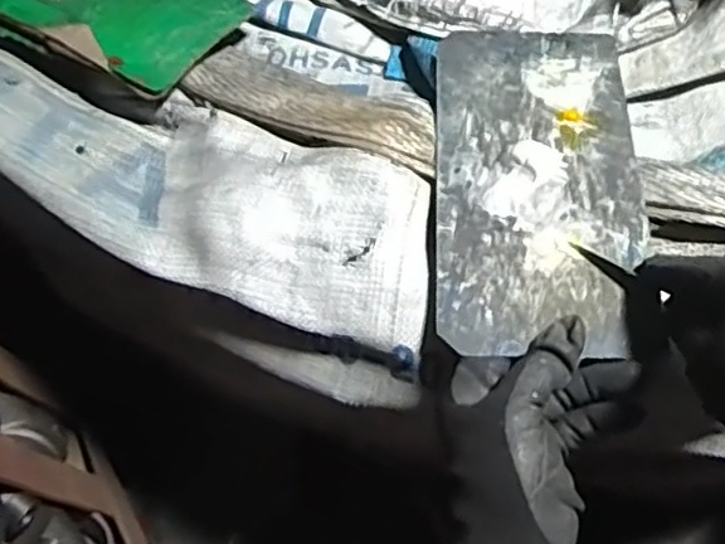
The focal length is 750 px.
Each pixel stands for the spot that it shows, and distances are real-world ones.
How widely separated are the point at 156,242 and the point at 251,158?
7.6 cm

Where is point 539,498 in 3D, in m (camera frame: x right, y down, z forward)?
(0.078, 0.099, 0.325)

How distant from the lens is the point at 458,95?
47.3 cm

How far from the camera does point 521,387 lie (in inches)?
13.59

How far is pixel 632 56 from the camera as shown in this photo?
530 millimetres

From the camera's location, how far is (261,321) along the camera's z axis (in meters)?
0.454

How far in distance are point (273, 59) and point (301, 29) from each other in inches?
1.23

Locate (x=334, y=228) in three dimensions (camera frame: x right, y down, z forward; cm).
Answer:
(-1.6, -2.5, 43.7)

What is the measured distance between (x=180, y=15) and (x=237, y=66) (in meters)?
0.048

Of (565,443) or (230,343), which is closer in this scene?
(565,443)

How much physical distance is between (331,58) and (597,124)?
20.6 cm

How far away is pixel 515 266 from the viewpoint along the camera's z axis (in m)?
0.407

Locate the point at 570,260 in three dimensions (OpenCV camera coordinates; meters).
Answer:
(0.115, -0.007, 0.407)

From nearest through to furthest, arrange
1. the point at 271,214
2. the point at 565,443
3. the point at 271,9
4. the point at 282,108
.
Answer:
the point at 565,443, the point at 271,214, the point at 282,108, the point at 271,9

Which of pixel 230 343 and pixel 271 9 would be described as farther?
pixel 271 9

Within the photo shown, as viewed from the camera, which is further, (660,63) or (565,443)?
(660,63)

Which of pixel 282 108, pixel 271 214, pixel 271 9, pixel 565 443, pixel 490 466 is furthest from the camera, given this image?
pixel 271 9

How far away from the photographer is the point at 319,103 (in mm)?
486

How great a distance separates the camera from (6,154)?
44.5cm

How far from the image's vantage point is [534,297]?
1.299ft

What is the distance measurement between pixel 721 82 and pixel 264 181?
0.307 m

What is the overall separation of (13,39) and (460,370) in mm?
350

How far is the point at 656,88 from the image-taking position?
50.2 centimetres
